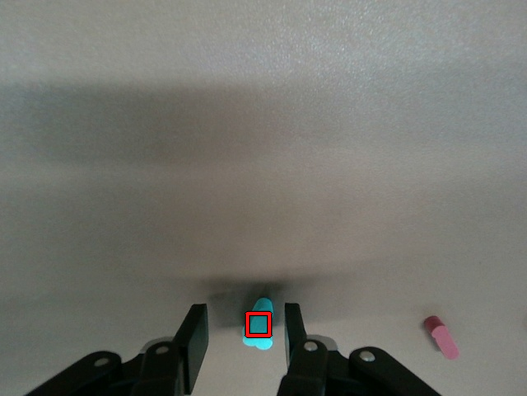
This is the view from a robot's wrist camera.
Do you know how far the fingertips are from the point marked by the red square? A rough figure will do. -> 1 centimetre
